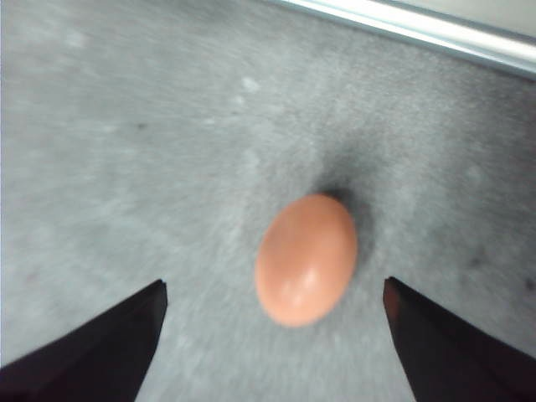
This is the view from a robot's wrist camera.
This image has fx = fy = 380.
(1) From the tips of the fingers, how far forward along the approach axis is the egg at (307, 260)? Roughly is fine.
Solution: I'd say 3 cm.
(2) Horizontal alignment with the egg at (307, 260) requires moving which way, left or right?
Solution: From what I can see, right.
